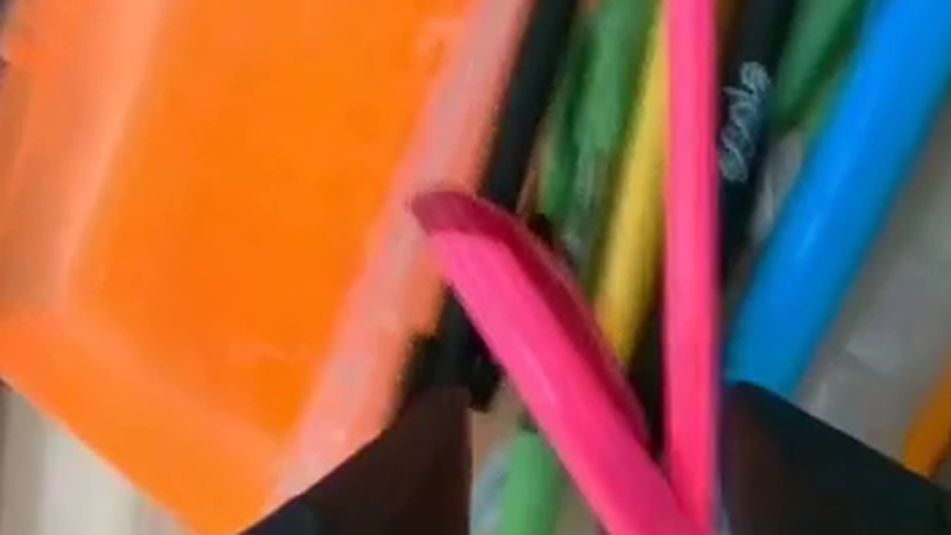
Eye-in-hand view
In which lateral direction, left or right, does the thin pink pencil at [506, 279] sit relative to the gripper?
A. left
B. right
A.
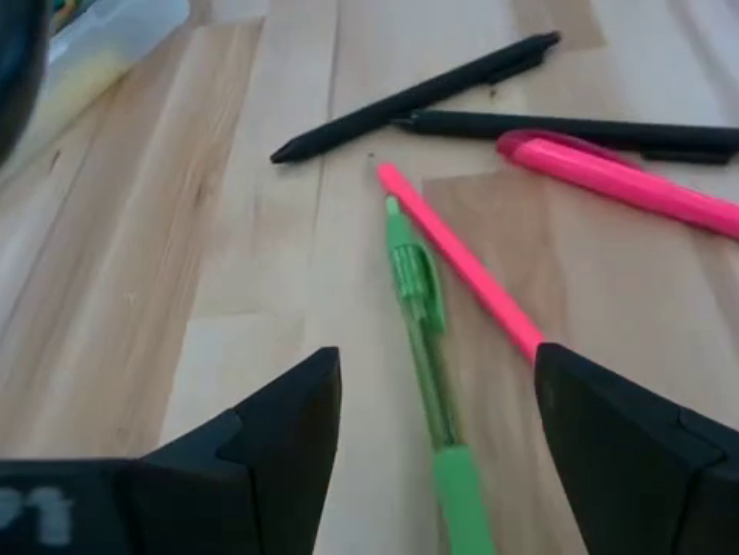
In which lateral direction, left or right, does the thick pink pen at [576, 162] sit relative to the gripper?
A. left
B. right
B.
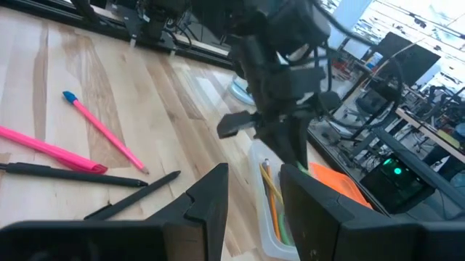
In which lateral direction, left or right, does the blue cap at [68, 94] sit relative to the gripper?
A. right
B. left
B.
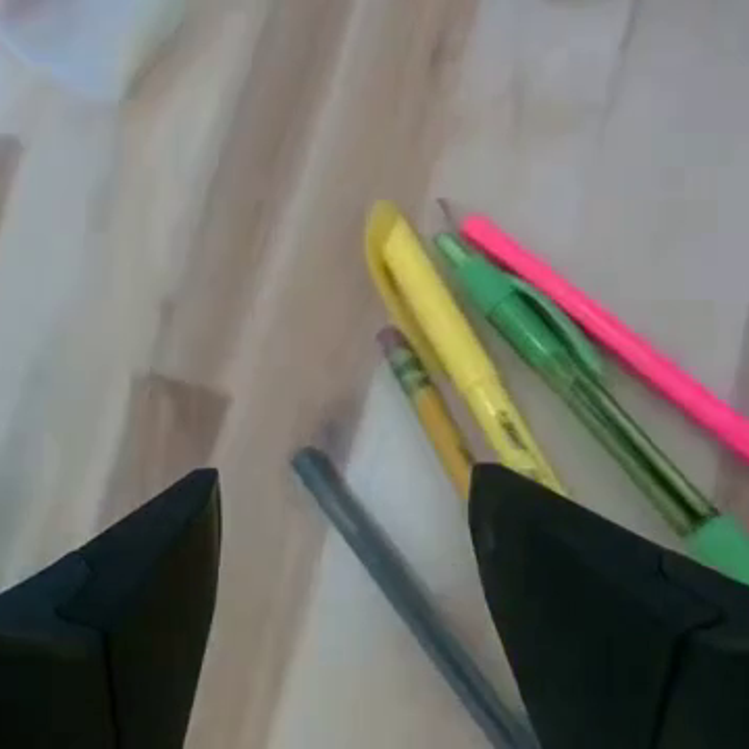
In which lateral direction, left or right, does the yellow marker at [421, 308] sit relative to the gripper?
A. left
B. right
B.
